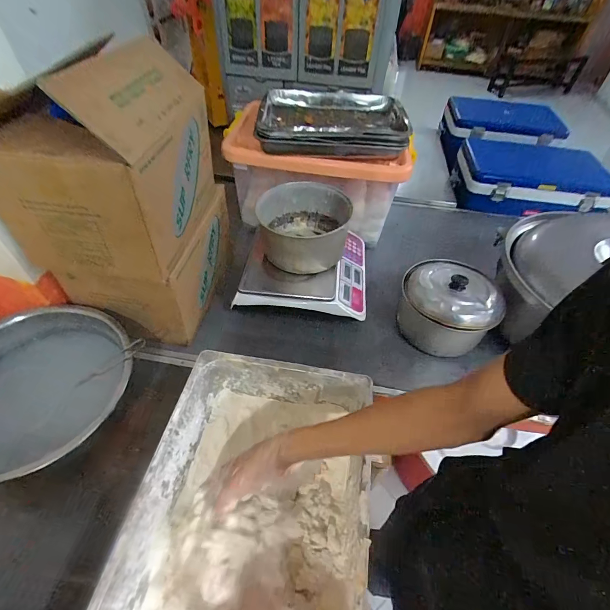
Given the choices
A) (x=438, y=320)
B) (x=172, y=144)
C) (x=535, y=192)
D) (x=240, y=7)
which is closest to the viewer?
(x=172, y=144)

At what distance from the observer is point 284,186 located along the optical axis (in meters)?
0.87

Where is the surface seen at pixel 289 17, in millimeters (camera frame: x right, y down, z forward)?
(-46, -828, 980)

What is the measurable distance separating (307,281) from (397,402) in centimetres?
43.5

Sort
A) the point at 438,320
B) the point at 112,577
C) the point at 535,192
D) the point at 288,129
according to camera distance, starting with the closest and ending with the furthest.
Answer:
the point at 112,577
the point at 438,320
the point at 288,129
the point at 535,192

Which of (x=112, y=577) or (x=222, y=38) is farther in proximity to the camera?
(x=222, y=38)

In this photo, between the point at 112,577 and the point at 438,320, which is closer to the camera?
the point at 112,577

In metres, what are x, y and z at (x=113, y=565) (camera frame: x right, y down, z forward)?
(-0.246, 0.334, 0.438)

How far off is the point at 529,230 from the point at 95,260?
1005mm

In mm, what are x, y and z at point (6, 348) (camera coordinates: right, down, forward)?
(-574, 84, 655)

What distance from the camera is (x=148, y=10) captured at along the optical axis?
1.16 metres

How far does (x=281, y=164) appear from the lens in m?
0.89

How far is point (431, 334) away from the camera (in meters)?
0.84

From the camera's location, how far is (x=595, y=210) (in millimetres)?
1179

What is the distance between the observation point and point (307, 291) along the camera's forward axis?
0.81m

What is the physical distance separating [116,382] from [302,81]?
0.99 meters

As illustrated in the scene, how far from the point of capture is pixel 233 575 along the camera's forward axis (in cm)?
42.3

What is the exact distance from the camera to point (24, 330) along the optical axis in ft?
2.21

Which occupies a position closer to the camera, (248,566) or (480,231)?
(248,566)

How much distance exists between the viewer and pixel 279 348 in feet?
2.96

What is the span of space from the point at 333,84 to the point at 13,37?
797mm

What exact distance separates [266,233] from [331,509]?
0.55m

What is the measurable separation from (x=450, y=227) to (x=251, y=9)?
2.989 ft
